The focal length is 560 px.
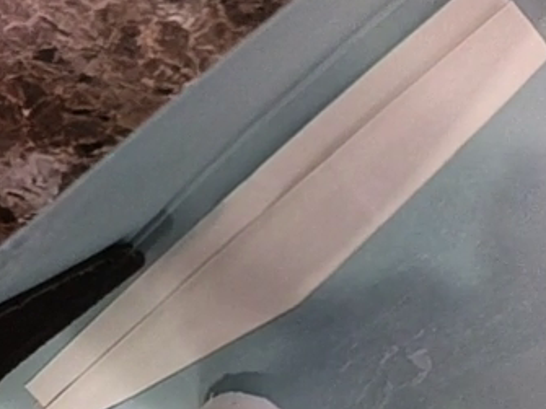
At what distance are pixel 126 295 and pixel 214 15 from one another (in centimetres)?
5.6

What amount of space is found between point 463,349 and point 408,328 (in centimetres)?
1.2

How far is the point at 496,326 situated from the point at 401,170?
34mm

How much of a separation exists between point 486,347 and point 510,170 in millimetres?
33

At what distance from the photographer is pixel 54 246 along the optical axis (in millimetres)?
81

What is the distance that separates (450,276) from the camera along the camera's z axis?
0.094 meters

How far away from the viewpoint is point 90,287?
85 millimetres

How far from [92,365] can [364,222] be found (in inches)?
2.57

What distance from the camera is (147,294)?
0.346 ft

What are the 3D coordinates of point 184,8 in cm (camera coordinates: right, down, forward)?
(-1.5, -3.4, 9.2)

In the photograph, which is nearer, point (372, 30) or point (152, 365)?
point (372, 30)

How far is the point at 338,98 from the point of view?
0.091 metres

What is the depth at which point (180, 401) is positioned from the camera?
0.111 meters

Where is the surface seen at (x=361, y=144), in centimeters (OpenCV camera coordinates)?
(1.5, -1.0, 9.2)

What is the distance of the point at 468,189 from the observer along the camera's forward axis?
90 millimetres

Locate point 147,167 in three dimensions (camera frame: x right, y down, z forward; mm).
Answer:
(-21, -6, 92)

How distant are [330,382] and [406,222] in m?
0.035

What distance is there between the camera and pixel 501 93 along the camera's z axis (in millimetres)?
86

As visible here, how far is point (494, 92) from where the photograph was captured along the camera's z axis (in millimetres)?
86
